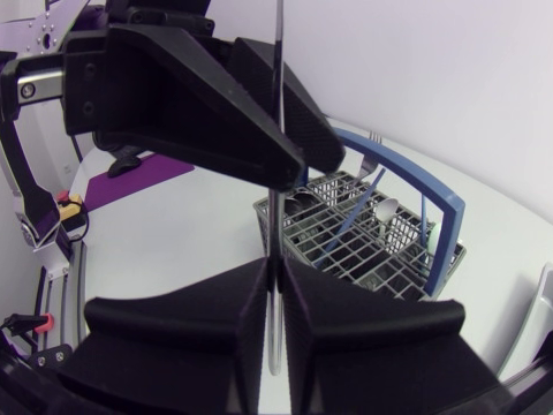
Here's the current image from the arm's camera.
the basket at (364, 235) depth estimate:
26.0cm
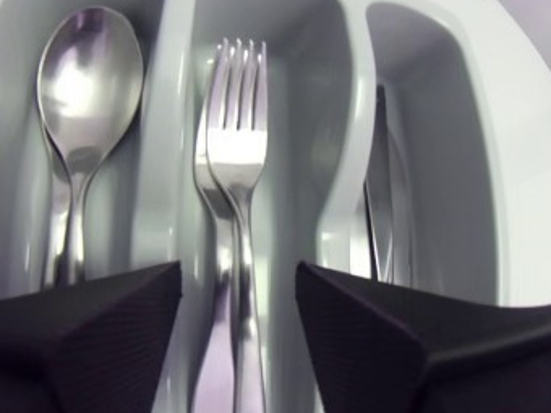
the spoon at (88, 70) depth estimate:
11.5cm
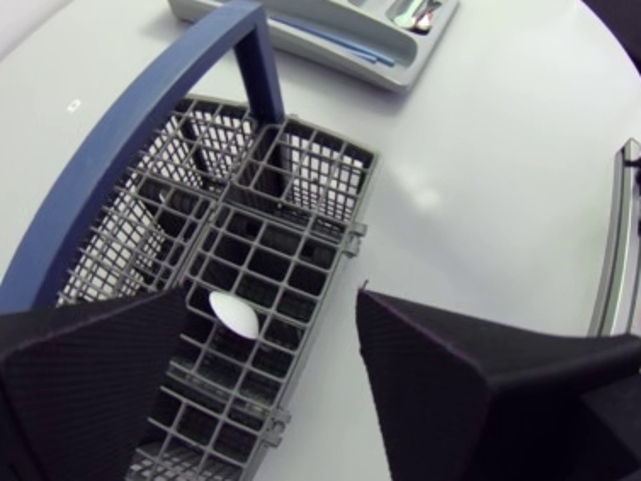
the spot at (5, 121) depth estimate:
37.3cm
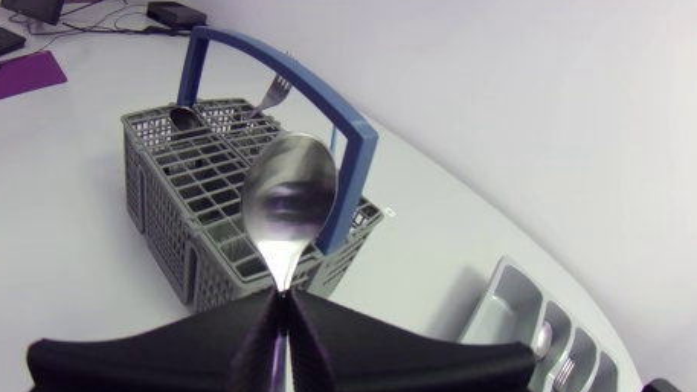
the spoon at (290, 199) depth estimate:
10.5cm
